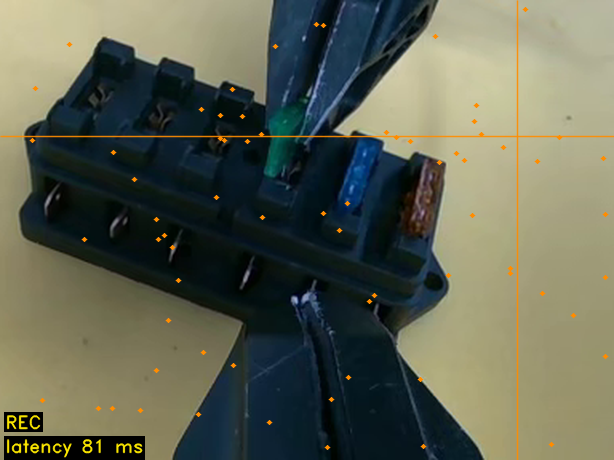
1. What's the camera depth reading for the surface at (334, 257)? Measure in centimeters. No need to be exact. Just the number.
14
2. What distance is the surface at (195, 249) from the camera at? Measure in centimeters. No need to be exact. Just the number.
14
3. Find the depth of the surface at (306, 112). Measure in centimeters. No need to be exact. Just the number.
13
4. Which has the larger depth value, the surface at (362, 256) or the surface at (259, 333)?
surface at (362, 256)
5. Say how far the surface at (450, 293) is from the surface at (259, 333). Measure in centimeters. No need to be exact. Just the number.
10
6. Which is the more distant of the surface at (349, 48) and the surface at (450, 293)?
surface at (450, 293)
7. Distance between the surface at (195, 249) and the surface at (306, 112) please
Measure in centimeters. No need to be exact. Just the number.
4
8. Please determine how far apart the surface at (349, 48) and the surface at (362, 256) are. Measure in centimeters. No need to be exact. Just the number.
4
